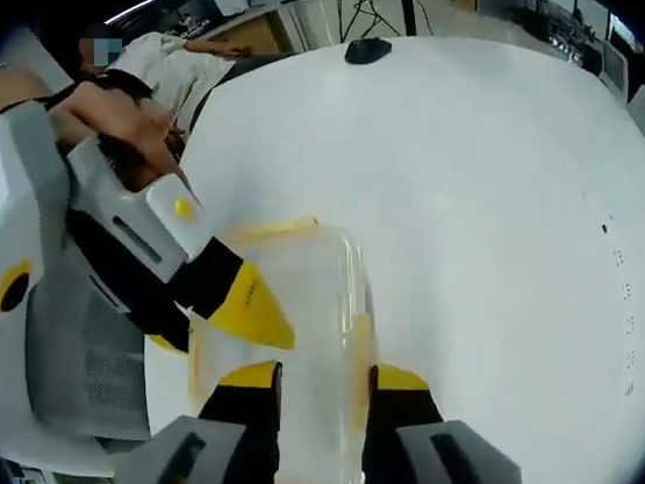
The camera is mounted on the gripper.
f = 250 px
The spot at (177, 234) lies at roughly 6.7 cm from the camera.
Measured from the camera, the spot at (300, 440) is 15.9 cm away.
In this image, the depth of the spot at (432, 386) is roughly 15.7 cm.
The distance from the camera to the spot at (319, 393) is 16.8 cm.
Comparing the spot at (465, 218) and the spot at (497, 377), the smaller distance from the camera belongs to the spot at (497, 377).
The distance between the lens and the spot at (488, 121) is 24.0 cm.
